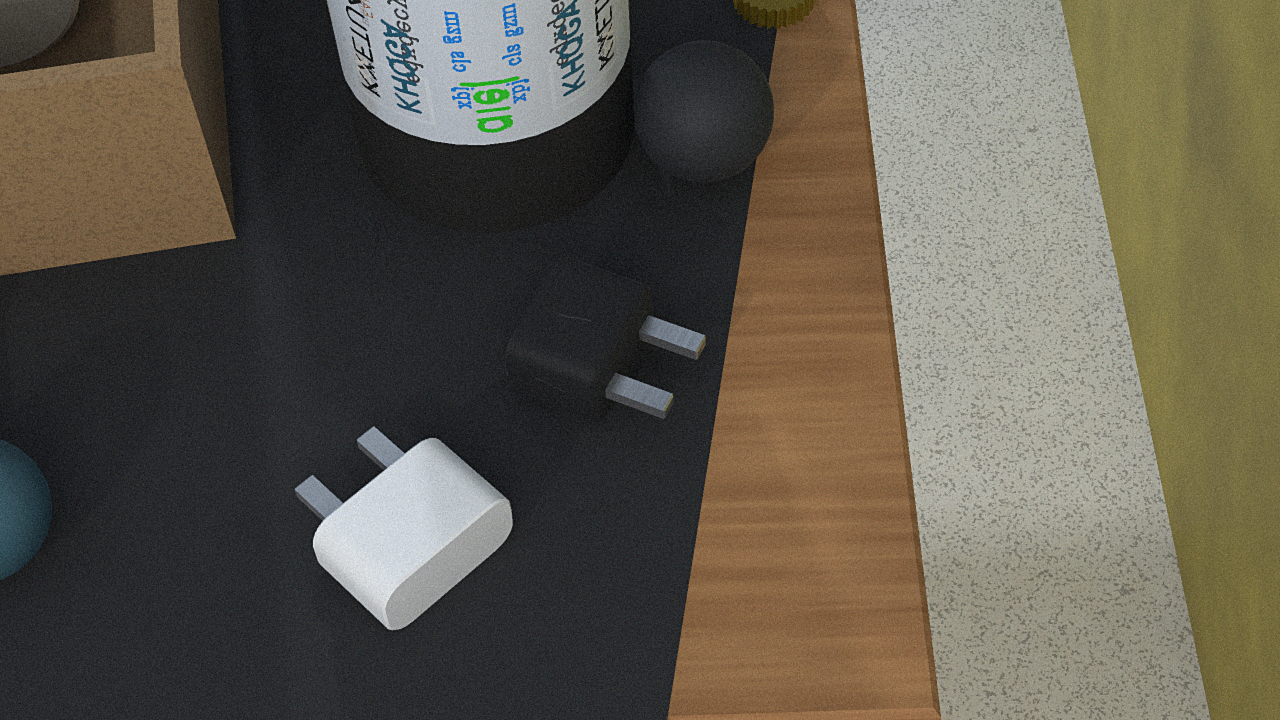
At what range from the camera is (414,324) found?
57.0 cm

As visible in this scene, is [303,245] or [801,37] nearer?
[303,245]

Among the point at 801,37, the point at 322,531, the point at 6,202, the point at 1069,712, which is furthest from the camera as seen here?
the point at 1069,712

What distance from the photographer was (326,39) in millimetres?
640

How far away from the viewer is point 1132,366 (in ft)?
4.553

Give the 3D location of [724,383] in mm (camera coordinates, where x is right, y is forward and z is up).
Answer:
(24, 554, -7)

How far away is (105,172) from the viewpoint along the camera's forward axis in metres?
0.558

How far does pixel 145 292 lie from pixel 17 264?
40mm

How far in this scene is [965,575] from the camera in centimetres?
129.3

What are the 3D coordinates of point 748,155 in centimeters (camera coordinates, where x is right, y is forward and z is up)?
(3.3, 57.7, 6.1)

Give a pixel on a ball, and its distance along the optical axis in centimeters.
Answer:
[703,111], 56.5 centimeters

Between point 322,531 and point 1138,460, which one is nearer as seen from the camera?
point 322,531

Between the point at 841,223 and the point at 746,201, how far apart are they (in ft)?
0.099

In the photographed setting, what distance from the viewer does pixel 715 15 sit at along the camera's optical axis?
0.641 m

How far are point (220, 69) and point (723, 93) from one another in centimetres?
17.2

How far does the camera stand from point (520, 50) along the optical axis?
0.529 meters

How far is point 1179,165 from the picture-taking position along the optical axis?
1.256 metres
